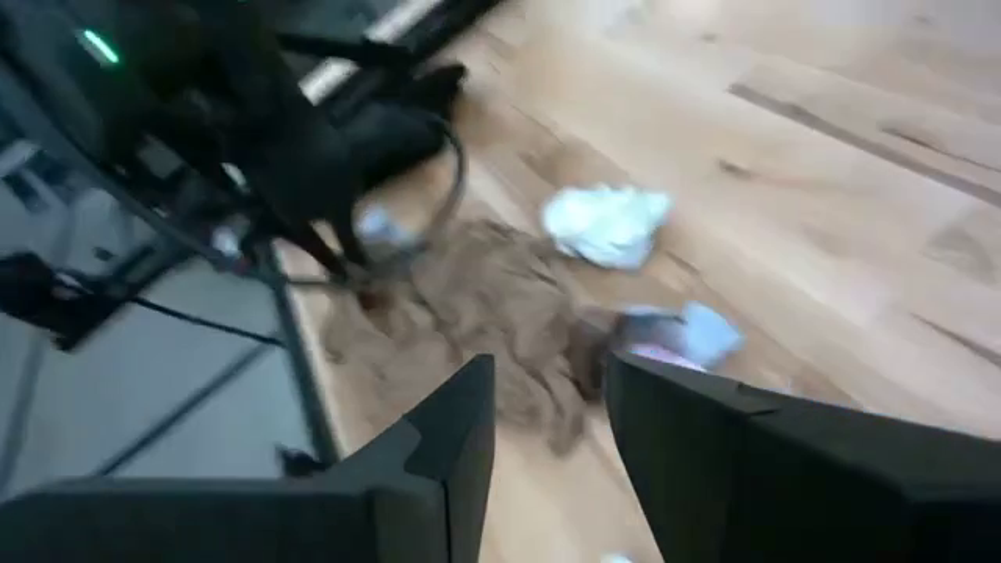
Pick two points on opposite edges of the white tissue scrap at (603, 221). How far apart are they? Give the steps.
Physical size ≈ 5.2 cm
Opposite edges: (594, 263), (611, 186)
Size in the image = √((611 − 594)² + (263 − 186)²) = 79 px
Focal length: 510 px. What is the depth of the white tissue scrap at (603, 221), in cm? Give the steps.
Depth = focal length × physical size / size in the image = 510 × 5.2 / 79 = 33.6 cm
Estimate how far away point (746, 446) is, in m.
0.061
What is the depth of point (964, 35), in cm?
30.2
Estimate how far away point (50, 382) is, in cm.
229.9
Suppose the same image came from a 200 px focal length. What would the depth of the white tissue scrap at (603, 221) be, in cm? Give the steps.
Depth = focal length × physical size / size in the image = 200 × 5.2 / 79 = 13.2 cm
